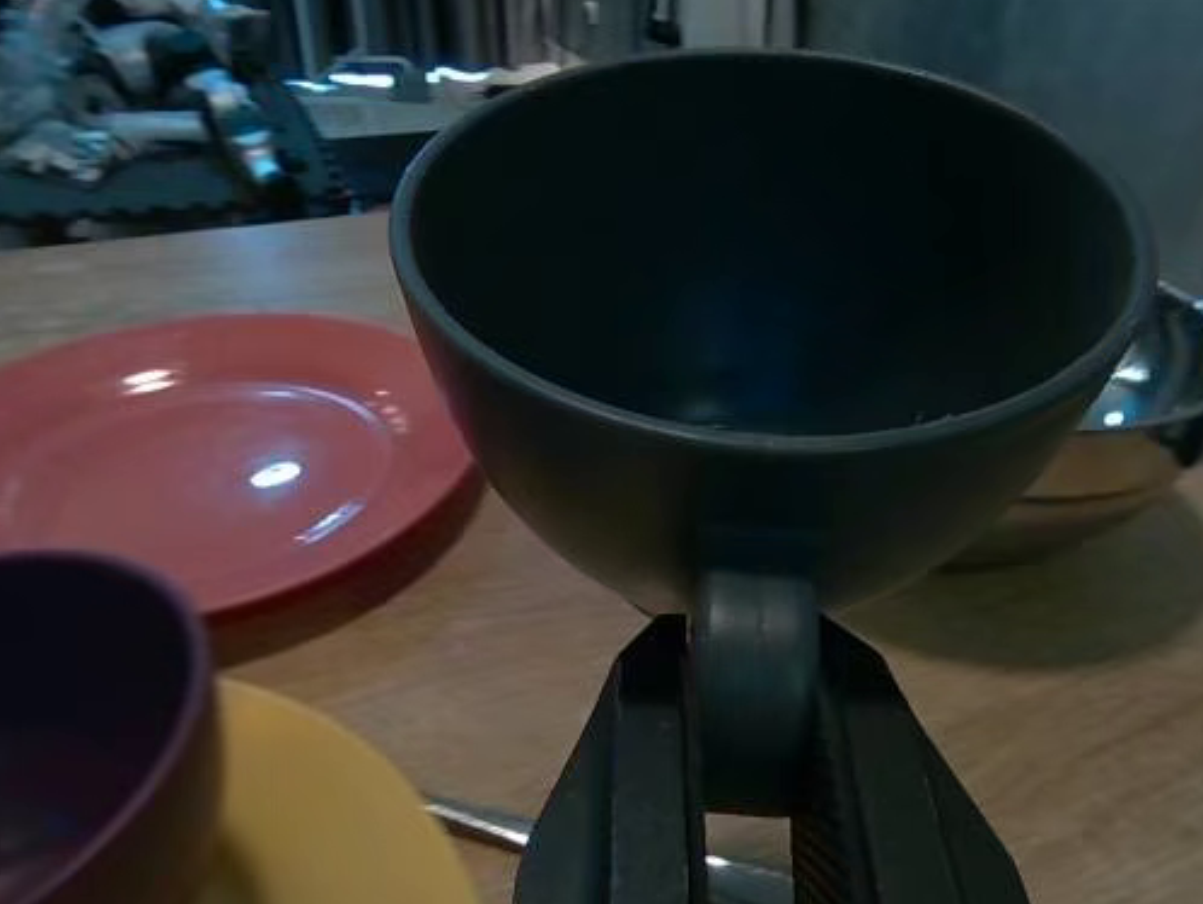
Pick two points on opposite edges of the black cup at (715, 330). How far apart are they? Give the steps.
True span ≈ 7.2 cm
Edge pixels: (421, 339), (1141, 318)
Apparent span = √((1141 − 421)² + (339 − 318)²) = 720 px
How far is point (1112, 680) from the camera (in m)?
0.280
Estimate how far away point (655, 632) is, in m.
0.096
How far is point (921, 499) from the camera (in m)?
0.090
